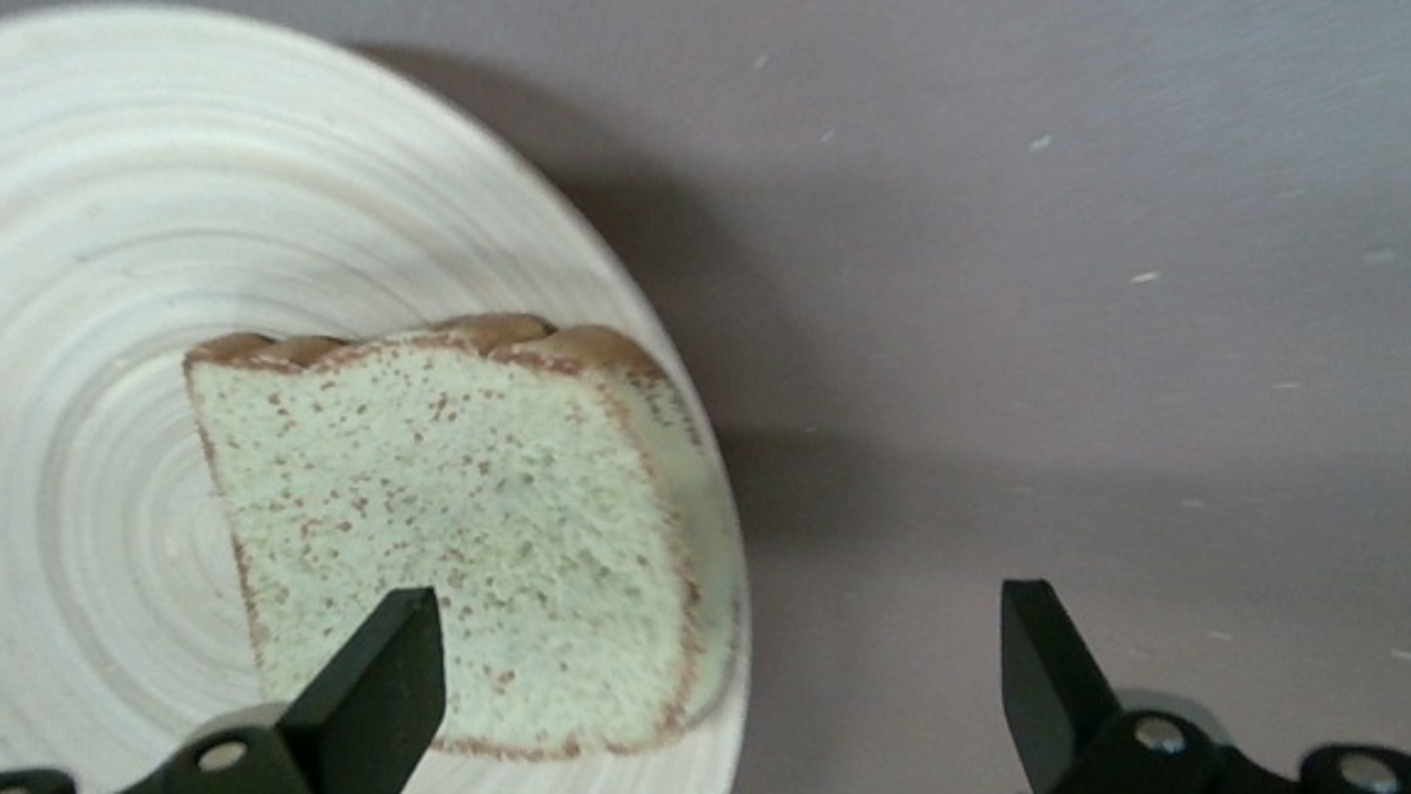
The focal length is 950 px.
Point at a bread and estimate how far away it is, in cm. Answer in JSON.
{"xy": [510, 461], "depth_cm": 22.0}
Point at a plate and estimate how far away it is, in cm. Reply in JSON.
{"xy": [209, 172], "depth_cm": 24.4}
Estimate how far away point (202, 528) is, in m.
0.276
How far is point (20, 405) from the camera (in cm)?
27.0
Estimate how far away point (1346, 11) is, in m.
0.235
